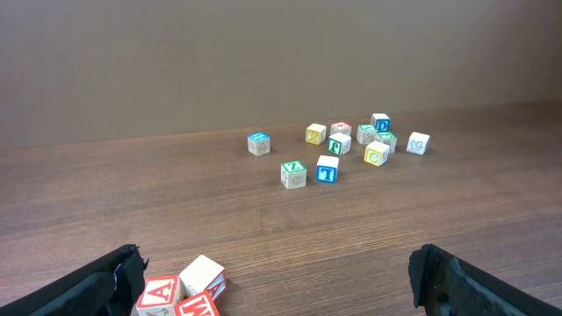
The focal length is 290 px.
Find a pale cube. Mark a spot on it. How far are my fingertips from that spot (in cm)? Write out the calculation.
Where the fingertips would meet: at (279, 259), depth ~ 9.5 cm
Pale cube: at (202, 276), depth ~ 25.6 cm
Ahead = object depth - fingertip depth = 25.6 - 9.5 = 16.1 cm
Right of the fingertips ~ -7.1 cm
Down from the fingertips ~ 7.3 cm
Straight-line distance = sqrt(ahead**2 + right**2 + down**2) = sqrt(16.1**2 + (-7.1)**2 + 7.3**2) = 19.1 cm
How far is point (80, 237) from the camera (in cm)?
33.5
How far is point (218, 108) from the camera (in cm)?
59.1
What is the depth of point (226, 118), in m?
0.604
